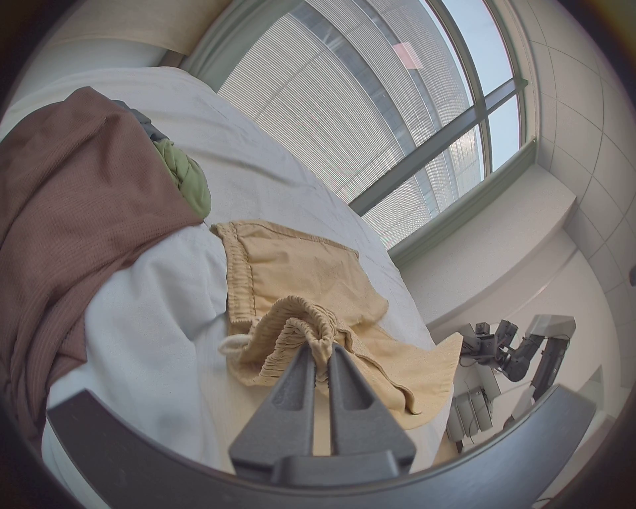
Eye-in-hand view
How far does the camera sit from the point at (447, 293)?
1.643 meters
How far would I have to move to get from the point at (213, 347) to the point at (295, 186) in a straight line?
0.539 meters
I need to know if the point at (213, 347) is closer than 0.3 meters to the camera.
Yes
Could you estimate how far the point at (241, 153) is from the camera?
0.389 meters
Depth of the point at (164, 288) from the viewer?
0.097 meters
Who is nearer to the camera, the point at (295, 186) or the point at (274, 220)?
The point at (274, 220)
